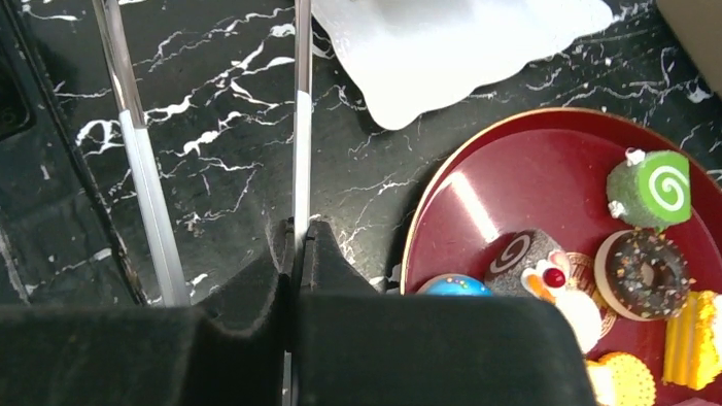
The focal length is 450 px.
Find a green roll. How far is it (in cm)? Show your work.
Location: (649, 180)
Edges: (648, 153), (648, 227)
Size in the image = 227 − 153 = 74 px
Real size ≈ 5.9 cm
Depth = focal length × real size / size in the image = 450 × 5.9 / 74 = 35.9 cm
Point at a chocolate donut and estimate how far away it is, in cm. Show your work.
Location: (640, 265)
Edges: (642, 230), (642, 319)
Size in the image = 319 − 230 = 89 px
Real size ≈ 6.7 cm
Depth = focal length × real size / size in the image = 450 × 6.7 / 89 = 33.9 cm
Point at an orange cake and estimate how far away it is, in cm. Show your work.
Location: (713, 332)
Edges: (708, 384), (718, 294)
Size in the image = √((718 − 708)² + (384 − 294)²) = 91 px
Real size ≈ 6.5 cm
Depth = focal length × real size / size in the image = 450 × 6.5 / 91 = 32.1 cm
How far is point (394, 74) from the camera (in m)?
0.367
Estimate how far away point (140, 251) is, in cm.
32.5
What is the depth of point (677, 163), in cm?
35.1
